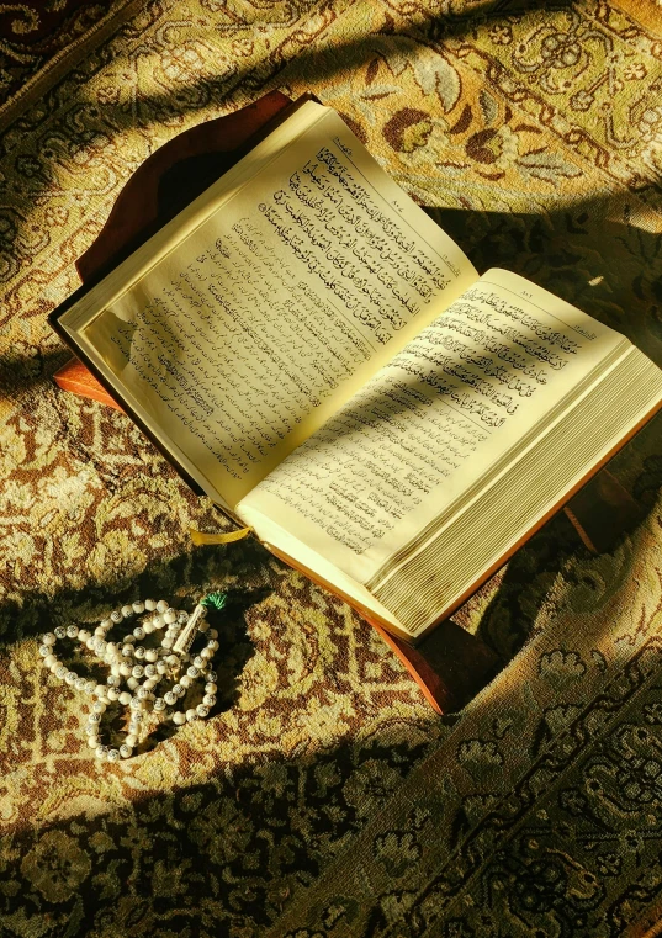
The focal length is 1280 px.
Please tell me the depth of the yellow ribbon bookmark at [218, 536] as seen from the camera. The camera is 88.3 cm from the yellow ribbon bookmark at [218, 536].
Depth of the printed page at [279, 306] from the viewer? Roughly 85.5 cm from the viewpoint.
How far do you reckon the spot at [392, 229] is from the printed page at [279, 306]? It's about 9.4 cm.
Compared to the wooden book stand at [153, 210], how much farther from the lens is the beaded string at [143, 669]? It's 14.3 cm farther away.
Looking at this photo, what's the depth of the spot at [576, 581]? About 100.5 cm from the camera.
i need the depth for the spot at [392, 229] I'd estimate 86.4 cm.
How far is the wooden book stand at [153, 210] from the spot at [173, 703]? Around 37.5 cm.
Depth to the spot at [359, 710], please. I'd estimate 98.5 cm.
